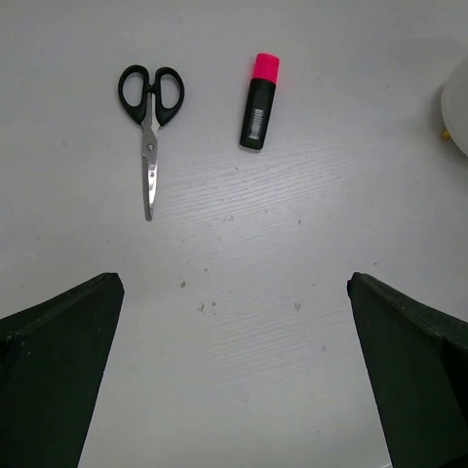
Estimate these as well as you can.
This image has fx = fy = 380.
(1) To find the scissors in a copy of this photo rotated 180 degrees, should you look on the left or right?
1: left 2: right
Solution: 2
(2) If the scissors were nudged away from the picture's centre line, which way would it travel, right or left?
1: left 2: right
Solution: 1
